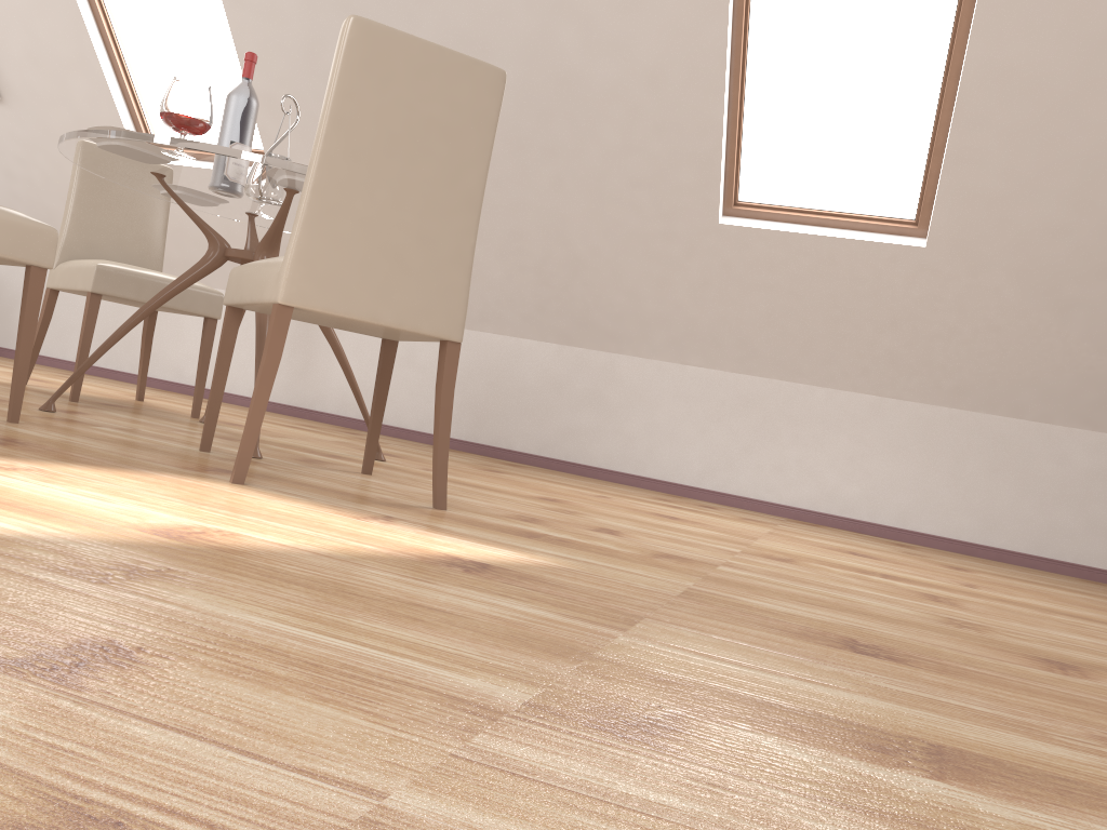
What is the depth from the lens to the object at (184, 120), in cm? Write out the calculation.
Edge pixels: (175, 76), (175, 131)
Physical span across the line of sight ≈ 14.5 cm
Apparent span = 131 - 76 = 55 px
Focal length ≈ 960 px
Depth = focal length * physical span / apparent span = 960 * 14.5 / 55 = 253.1 cm
